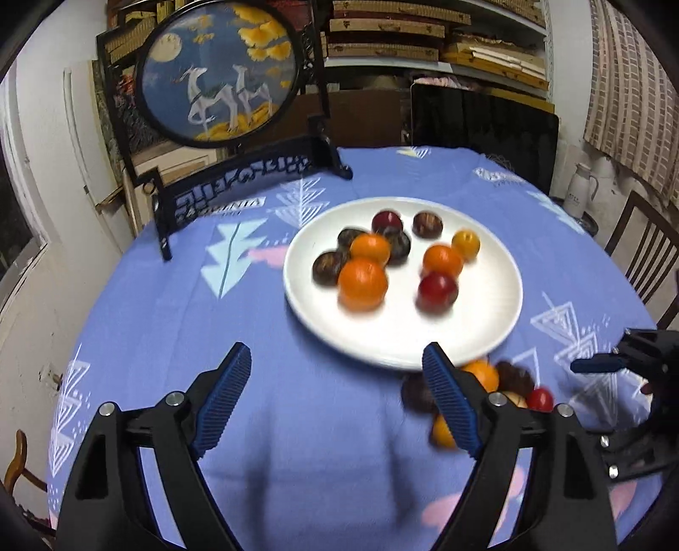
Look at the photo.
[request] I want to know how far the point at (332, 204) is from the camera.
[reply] approximately 0.427 meters
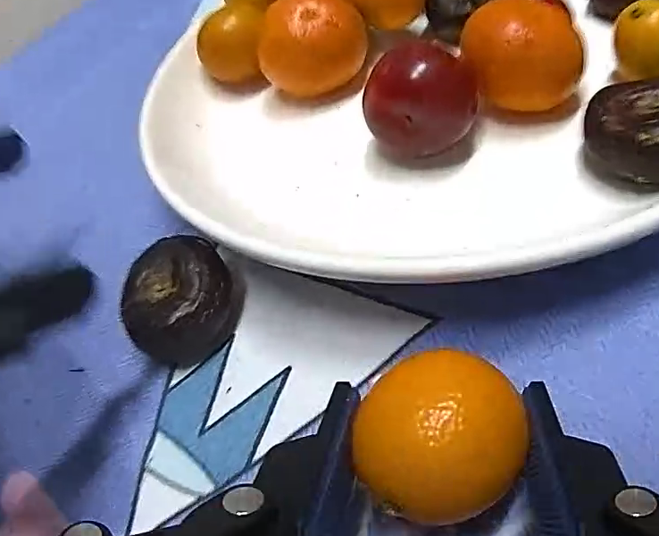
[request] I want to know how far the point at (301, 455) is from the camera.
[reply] approximately 0.097 meters
